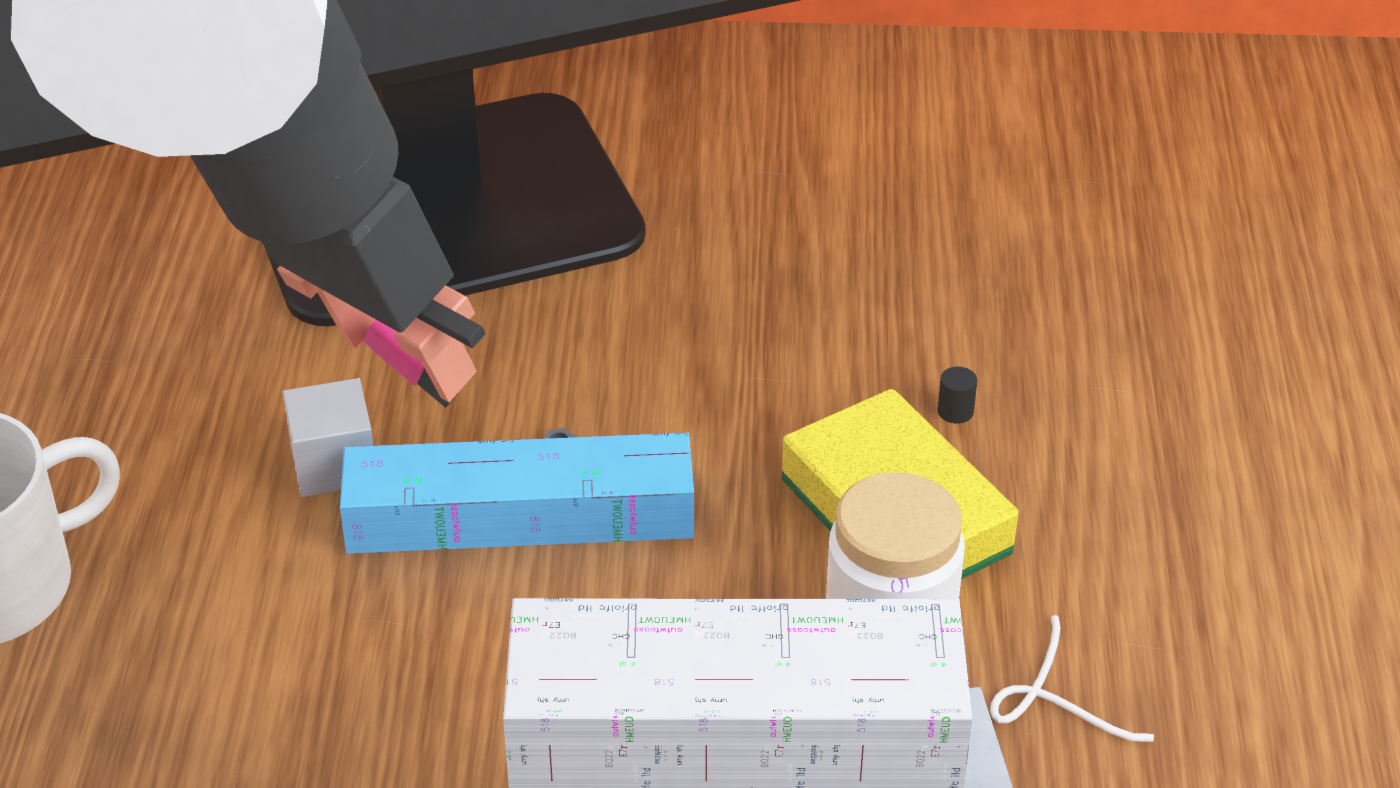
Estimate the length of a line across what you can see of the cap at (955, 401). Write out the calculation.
Actual size: about 3.1 cm
Endpoints: (954, 423), (959, 367)
Size in the image = sqrt((959 - 954)^2 + (423 - 367)^2) = 56 px
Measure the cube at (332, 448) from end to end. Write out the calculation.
Actual size: about 5.7 cm
Endpoints: (322, 384), (339, 489)
Size in the image = sqrt((339 - 322)^2 + (489 - 384)^2) = 106 px
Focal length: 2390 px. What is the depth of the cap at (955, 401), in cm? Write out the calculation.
Distance from the camera = focal length * actual size / size in the image = 2390 * 3.1 / 56 = 132.3 cm
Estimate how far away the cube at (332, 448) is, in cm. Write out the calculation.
Distance from the camera = focal length * actual size / size in the image = 2390 * 5.7 / 106 = 128.5 cm
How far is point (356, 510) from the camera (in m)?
1.231
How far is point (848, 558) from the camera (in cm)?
112.7
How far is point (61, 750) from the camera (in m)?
1.156
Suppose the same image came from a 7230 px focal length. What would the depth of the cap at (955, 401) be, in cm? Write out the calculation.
Distance from the camera = focal length * actual size / size in the image = 7230 * 3.1 / 56 = 400.2 cm
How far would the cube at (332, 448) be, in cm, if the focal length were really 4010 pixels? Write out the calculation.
Distance from the camera = focal length * actual size / size in the image = 4010 * 5.7 / 106 = 215.6 cm
